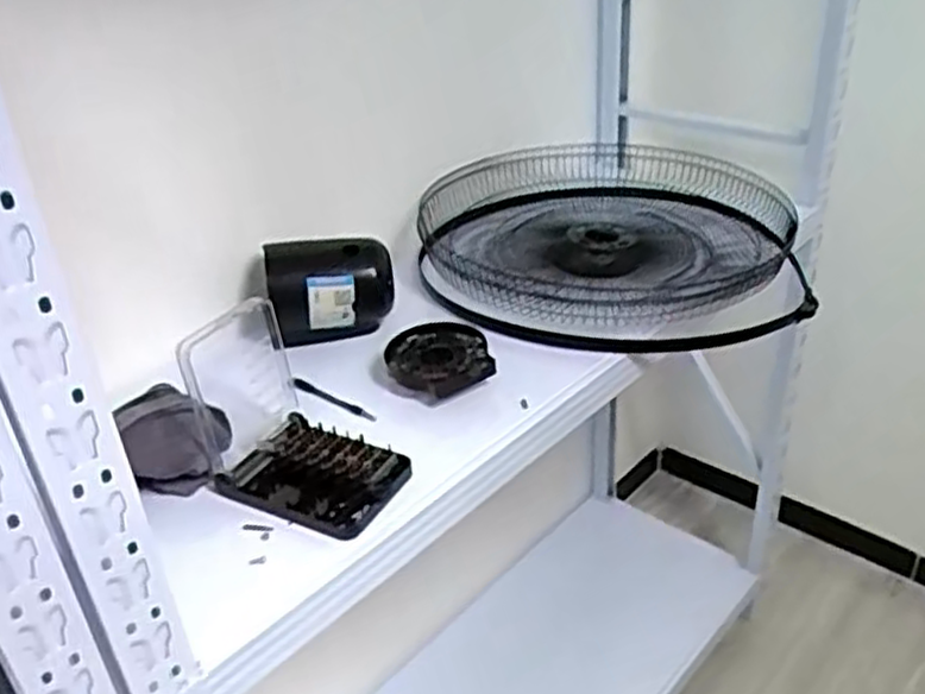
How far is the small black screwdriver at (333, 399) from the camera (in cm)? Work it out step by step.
Edges: (293, 381), (376, 418)
True size parallel to the image plane ≈ 10.1 cm
Apparent size = √((376 − 293)² + (418 − 381)²) = 91 px
Focal length ≈ 860 px
Depth = focal length × true size / apparent size = 860 × 10.1 / 91 = 95.5 cm
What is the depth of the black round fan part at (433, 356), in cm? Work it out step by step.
Edges: (384, 361), (495, 361)
True size parallel to the image plane ≈ 12.6 cm
Apparent size = 495 − 384 = 111 px
Depth = focal length × true size / apparent size = 860 × 12.6 / 111 = 97.6 cm
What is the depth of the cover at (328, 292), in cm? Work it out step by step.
Edges: (266, 291), (394, 291)
True size parallel to the image plane ≈ 16.2 cm
Apparent size = 394 − 266 = 128 px
Depth = focal length × true size / apparent size = 860 × 16.2 / 128 = 108.8 cm
